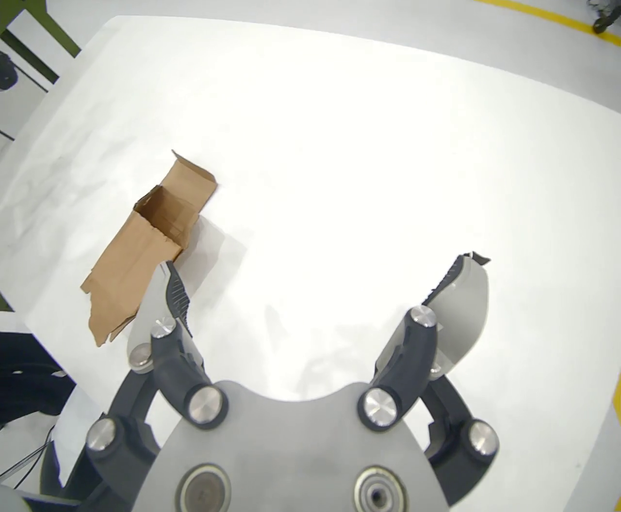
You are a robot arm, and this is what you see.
Would you say the carton near (146,243) lies more than 10 centimeters from where the camera is?

yes

What is the distance between the camera and the point at (497,25), in centimetres?

109.9

What's the range from the camera to the point at (348,249), in centimetres?

25.9

The point at (199,244) is how far from the camera, in centimetres?

29.4

Camera-to-point at (501,32) range, in centimetres?

108.0

